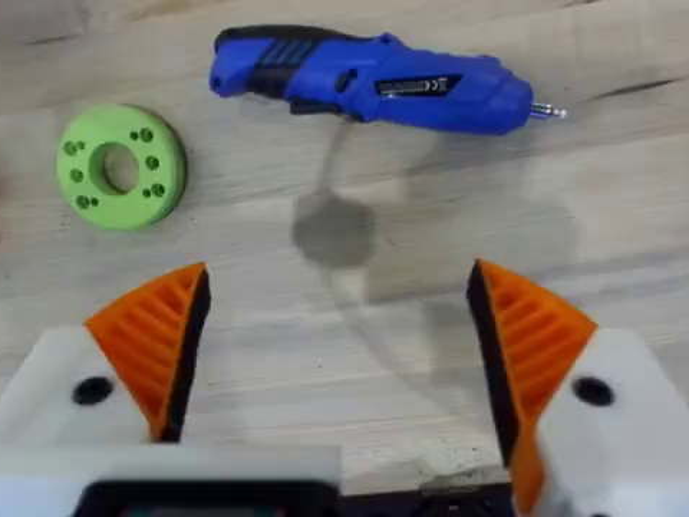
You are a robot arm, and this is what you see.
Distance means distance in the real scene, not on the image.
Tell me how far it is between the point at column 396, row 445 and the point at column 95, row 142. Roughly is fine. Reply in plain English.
The actual distance between the point at column 396, row 445 and the point at column 95, row 142 is close to 32 cm.
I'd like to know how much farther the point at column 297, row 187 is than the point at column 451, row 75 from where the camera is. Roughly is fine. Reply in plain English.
The extra depth of the point at column 297, row 187 over the point at column 451, row 75 is 7 cm.
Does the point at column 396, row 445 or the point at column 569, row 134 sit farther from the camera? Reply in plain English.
Between the point at column 396, row 445 and the point at column 569, row 134, the one lying at greater depth is the point at column 396, row 445.
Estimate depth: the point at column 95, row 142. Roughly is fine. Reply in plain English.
The z-distance from the camera to the point at column 95, row 142 is 36 cm.
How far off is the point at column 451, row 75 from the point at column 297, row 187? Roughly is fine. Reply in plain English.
The distance from the point at column 297, row 187 to the point at column 451, row 75 is 13 cm.
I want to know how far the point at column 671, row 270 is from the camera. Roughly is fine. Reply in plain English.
From where the picture was taken, the point at column 671, row 270 is about 37 cm away.
